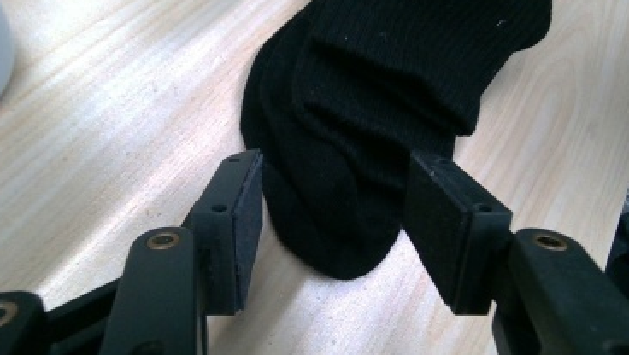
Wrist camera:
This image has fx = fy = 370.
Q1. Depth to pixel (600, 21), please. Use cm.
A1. 23.0 cm

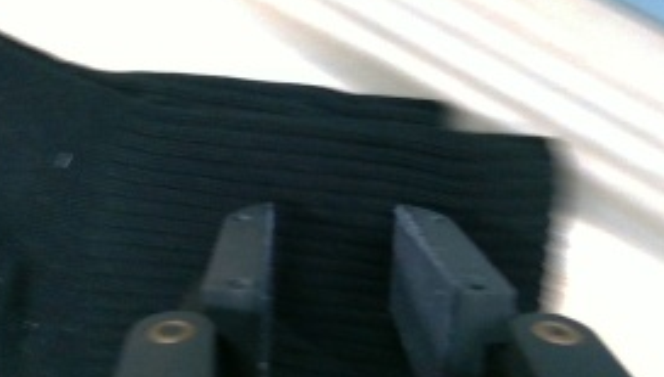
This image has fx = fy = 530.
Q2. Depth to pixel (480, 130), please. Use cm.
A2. 11.4 cm

